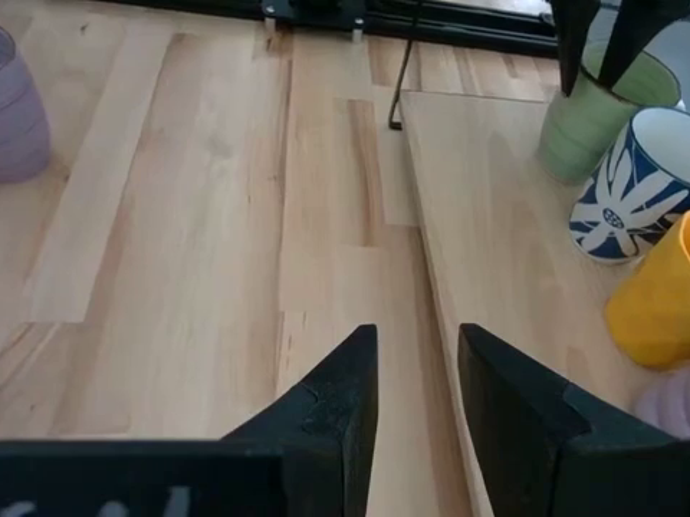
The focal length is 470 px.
> Which side edge of the image is the white patterned mug at pixel (x=667, y=171) close to, right or left?
Right.
> To set a sponge in the same half of the image as the white patterned mug at pixel (x=667, y=171), should the robot put it in the left or right half?
Right.
